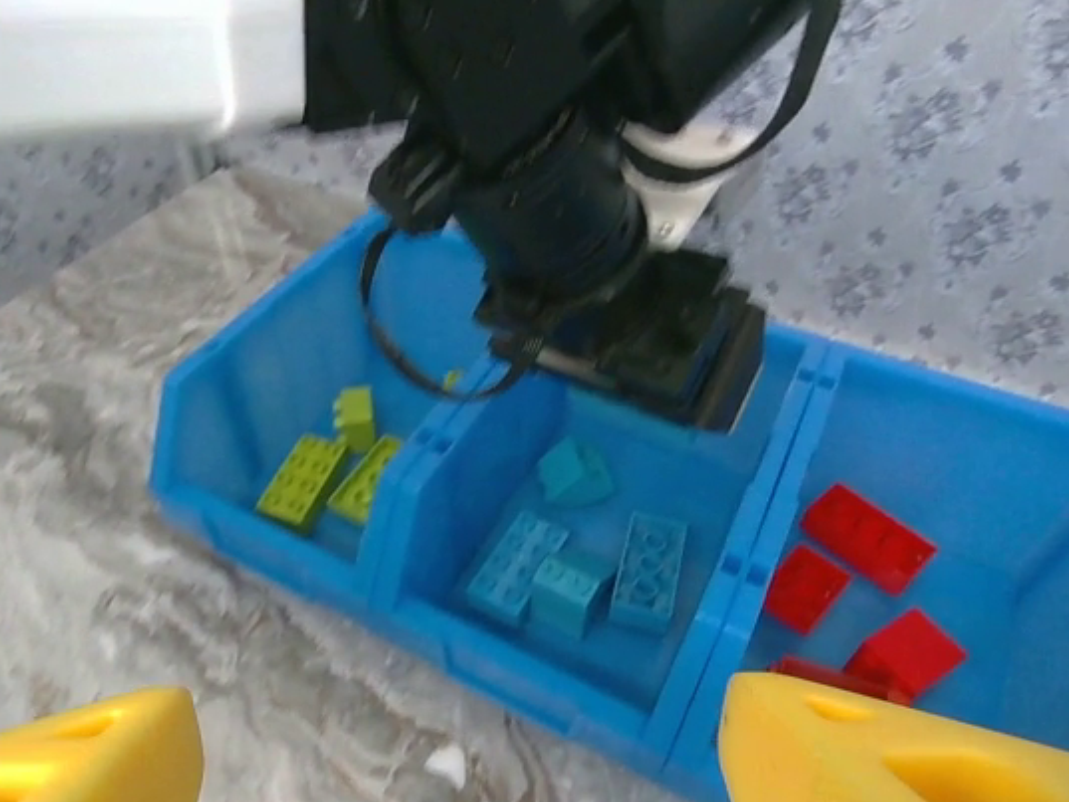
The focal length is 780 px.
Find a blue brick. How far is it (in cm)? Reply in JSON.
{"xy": [649, 572], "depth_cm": 43.6}
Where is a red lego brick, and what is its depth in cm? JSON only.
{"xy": [882, 550], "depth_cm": 43.2}
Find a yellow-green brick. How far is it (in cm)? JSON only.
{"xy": [295, 496], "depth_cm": 47.1}
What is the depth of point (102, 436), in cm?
54.3
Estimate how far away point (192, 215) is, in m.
0.753
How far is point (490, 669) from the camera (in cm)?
36.4
